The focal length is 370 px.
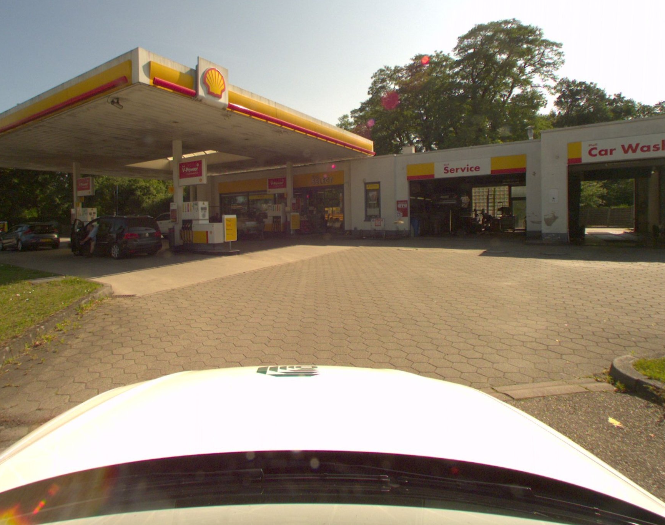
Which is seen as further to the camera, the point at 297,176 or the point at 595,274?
the point at 297,176

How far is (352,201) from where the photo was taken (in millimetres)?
21988

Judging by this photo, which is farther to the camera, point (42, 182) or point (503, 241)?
point (42, 182)

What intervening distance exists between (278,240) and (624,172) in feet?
51.9

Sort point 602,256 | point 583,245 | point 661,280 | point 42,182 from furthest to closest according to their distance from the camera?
point 42,182 → point 583,245 → point 602,256 → point 661,280

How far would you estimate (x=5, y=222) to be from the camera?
3120 cm

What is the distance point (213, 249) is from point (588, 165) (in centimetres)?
1568

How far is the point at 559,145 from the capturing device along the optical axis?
1578 centimetres

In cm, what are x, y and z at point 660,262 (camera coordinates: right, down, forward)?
(803, -8, 1056)

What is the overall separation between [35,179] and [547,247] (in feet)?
129

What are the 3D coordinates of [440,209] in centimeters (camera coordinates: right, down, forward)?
(637, -327, 2345)

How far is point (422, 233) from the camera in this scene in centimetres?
2247

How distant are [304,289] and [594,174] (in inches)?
627

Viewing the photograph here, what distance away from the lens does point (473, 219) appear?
2657cm

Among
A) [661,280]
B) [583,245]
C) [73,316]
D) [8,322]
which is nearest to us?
[8,322]

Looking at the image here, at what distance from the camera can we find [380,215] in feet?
69.8

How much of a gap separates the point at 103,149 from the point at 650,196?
29557mm

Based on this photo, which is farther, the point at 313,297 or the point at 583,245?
the point at 583,245

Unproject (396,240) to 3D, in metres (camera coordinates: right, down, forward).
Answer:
(2.94, -1.09, 18.59)

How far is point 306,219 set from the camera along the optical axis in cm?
2356

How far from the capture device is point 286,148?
18183mm

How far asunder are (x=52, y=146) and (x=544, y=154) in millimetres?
20872

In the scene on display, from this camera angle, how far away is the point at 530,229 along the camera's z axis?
18.5m
